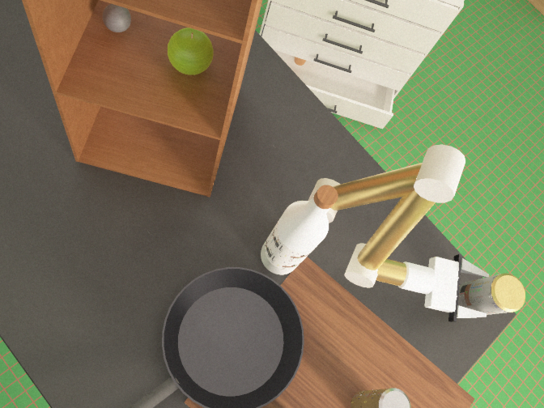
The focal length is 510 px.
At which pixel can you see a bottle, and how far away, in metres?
[298,231], 0.770 metres

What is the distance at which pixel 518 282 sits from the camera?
0.872 meters

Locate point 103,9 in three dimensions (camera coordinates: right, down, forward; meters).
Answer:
(-0.272, -0.313, 0.819)

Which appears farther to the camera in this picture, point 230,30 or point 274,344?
point 274,344

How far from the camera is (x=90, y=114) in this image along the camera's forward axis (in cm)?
95.0

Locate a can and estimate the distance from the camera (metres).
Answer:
[492,294], 0.859 metres

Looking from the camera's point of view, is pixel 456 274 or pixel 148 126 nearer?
pixel 456 274

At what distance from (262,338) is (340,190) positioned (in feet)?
0.986

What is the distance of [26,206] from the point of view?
0.909 meters

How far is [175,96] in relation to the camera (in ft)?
2.580

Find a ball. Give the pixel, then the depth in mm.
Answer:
[116, 18], 773 mm

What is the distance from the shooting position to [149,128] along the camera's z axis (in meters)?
1.009

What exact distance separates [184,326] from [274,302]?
0.534 feet

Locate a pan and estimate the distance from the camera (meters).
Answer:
[230,341], 0.887 meters

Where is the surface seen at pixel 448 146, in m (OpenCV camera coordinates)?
(0.236, -0.076, 0.674)

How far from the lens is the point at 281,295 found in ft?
2.965

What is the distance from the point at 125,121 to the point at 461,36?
2029 mm

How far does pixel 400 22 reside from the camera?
1.782 m

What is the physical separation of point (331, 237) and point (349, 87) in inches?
53.32

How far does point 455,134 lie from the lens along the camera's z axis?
7.386ft

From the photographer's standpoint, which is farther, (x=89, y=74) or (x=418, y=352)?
(x=418, y=352)
